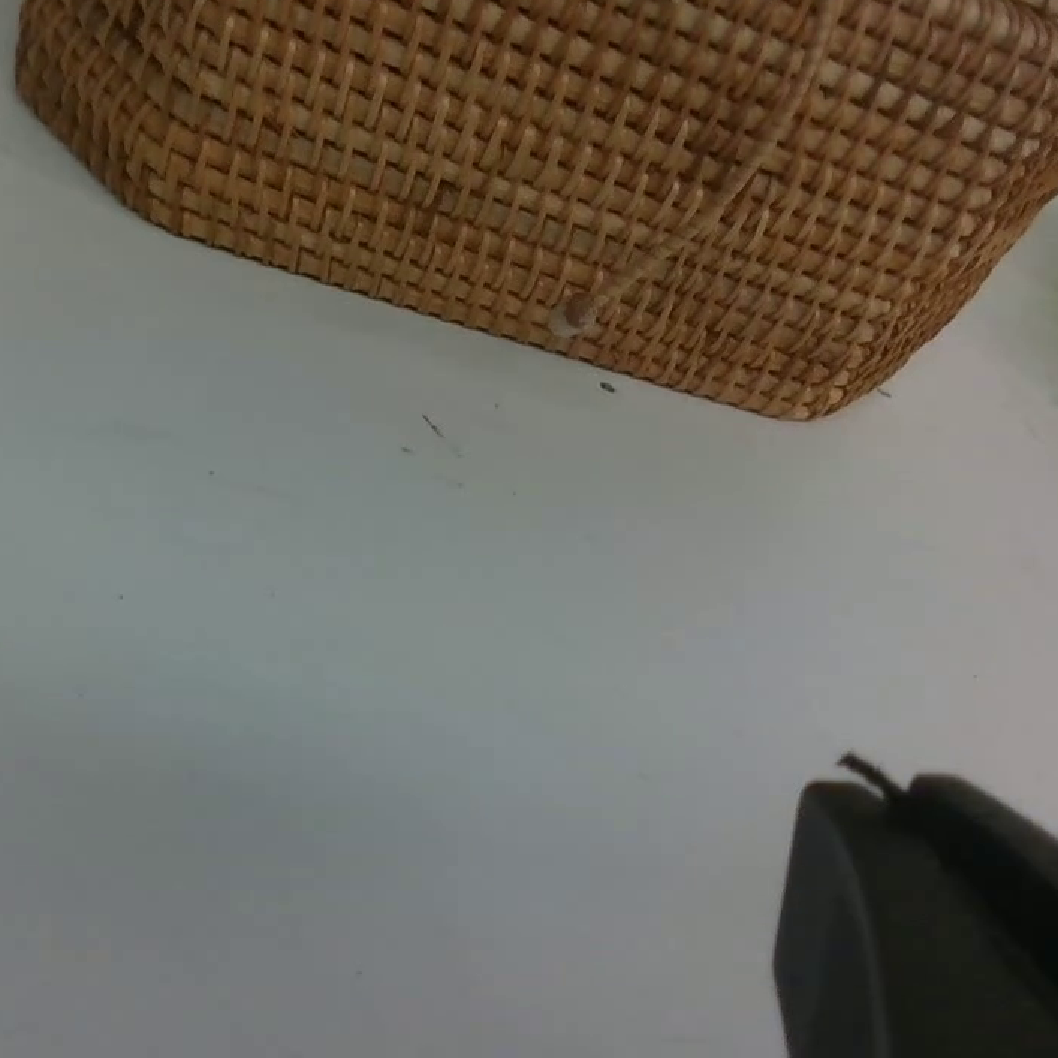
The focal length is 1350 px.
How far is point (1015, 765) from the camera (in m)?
0.330
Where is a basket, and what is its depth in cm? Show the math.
Pixel: (591, 177)
Edges: (118, 200), (1051, 200)
Apparent span = 1051 - 118 = 933 px
Physical span ≈ 22.2 cm
Depth = focal length * physical span / apparent span = 1350 * 22.2 / 933 = 32.1 cm
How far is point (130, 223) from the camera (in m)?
0.330
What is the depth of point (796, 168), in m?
0.310
